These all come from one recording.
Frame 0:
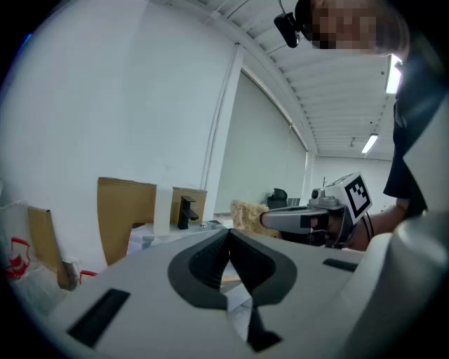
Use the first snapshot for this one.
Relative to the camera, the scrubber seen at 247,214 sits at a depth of 0.5 feet.
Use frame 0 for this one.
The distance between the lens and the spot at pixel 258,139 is 4.4 feet.
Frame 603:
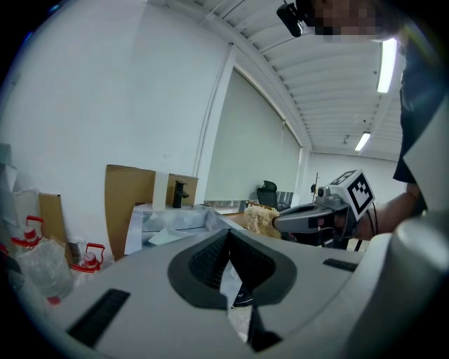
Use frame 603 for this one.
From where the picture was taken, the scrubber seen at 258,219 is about 0.6 feet away.
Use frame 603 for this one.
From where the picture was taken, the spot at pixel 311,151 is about 11.7 feet away.
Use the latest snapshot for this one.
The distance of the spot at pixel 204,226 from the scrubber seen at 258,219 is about 2.1 feet.
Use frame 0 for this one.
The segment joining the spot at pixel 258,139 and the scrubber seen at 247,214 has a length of 4.5 feet.
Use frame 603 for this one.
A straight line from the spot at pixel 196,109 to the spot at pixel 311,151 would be 15.5 feet long.
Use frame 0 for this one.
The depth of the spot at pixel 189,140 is 2.0 feet.
